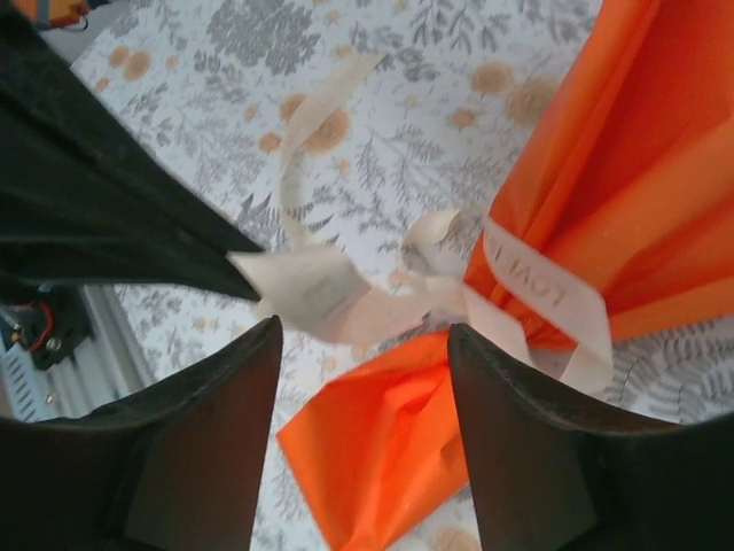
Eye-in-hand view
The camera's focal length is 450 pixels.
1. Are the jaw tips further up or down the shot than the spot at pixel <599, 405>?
up
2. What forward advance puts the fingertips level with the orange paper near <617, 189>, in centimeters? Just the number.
9.9
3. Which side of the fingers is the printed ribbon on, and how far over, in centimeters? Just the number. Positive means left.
1.5
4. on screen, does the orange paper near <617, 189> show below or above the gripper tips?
above
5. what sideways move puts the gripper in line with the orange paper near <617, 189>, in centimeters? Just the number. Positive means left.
-12.8
